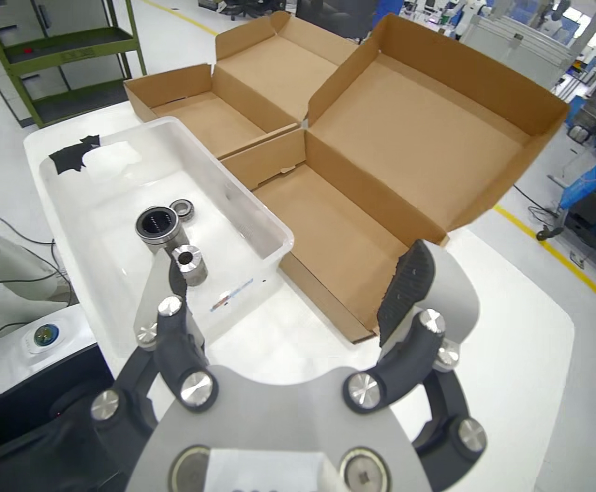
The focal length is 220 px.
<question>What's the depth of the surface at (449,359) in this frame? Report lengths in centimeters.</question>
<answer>7 cm</answer>
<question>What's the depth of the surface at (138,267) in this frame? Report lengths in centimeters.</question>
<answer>31 cm</answer>
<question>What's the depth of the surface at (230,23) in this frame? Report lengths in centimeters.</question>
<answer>274 cm</answer>
